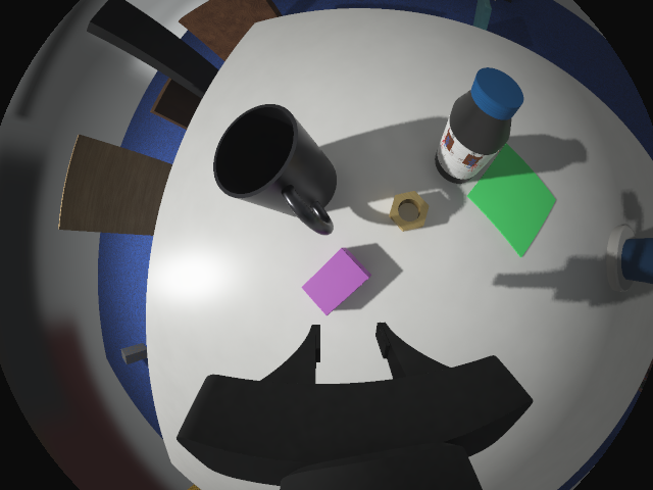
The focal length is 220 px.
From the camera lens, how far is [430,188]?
0.187 m

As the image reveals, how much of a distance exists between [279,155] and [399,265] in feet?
0.547

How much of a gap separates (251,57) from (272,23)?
11.4cm

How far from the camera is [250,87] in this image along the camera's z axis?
0.858 feet

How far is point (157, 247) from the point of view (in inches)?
12.47

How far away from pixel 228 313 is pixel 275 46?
43.5cm

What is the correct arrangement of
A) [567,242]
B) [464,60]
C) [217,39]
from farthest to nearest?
[217,39], [464,60], [567,242]

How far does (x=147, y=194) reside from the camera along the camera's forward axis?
1.097m

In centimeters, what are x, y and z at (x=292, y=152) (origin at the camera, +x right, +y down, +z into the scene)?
(-2.1, -5.8, 12.5)

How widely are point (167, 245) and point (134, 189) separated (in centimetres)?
125.0

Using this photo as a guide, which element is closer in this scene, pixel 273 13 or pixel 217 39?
pixel 273 13

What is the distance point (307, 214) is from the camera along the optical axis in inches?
5.48

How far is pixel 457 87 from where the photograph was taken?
17.3cm

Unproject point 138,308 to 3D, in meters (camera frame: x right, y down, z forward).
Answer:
(-2.201, 0.746, 1.773)

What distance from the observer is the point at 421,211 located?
0.571 feet

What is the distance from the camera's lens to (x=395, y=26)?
193 mm

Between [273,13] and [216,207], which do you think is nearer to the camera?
[216,207]

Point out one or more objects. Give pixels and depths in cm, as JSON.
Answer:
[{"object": "block", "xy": [336, 281], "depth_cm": 19.3}, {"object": "nut", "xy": [409, 199], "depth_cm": 18.0}, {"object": "tile", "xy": [513, 199], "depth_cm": 15.6}, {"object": "bottle", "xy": [478, 126], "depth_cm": 9.2}, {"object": "mug", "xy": [264, 156], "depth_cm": 20.0}]
